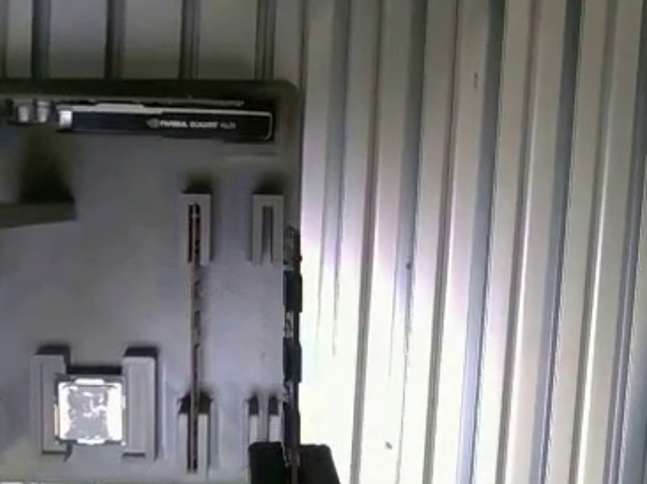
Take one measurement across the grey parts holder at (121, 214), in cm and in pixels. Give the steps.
Actual size ≈ 21.3 cm
Edges: (48, 480), (56, 81)
Size in pixels = sqrt((56 - 48)^2 + (480 - 81)^2) = 399 px
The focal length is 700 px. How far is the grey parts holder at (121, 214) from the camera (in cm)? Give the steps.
Distance from the camera = focal length * actual size / size in pixels = 700 * 21.3 / 399 = 37.4 cm
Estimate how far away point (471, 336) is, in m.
0.38
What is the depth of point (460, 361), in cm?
37.6
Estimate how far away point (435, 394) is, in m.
0.38
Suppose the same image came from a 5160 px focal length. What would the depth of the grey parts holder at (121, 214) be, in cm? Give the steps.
Distance from the camera = focal length * actual size / size in pixels = 5160 * 21.3 / 399 = 275.5 cm
